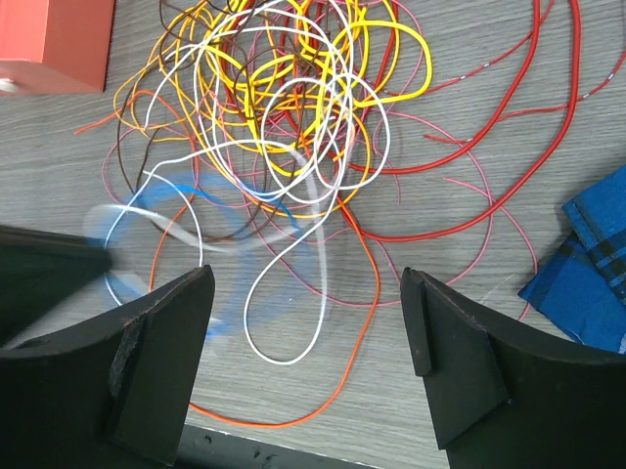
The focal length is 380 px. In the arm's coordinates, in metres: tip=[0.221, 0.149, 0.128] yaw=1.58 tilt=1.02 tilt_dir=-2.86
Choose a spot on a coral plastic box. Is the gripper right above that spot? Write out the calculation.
Coral plastic box: at (55, 41)
Where the gripper would land: (380, 275)
Offset right in the image ≈ -0.250 m
Offset up in the image ≈ 0.188 m
Image right, in the arm's axes = (cos(yaw), sin(yaw)) = (cos(1.58), sin(1.58)) = (-0.009, 1.000)
Image up, in the arm's axes = (-sin(yaw), cos(yaw)) = (-1.000, -0.009)
Move = offset right × image right + offset up × image up = -0.250 × (-0.009, 1.000) + 0.188 × (-1.000, -0.009) = (-0.186, -0.252) m
New position = tip + move = (0.221, 0.149) + (-0.186, -0.252) = (0.035, -0.103) m
Distance to move = √((-0.186)² + (-0.252)²) = 0.313 m
Lined up (within 0.02 m)? 0.313 ≥ 0.02, so no
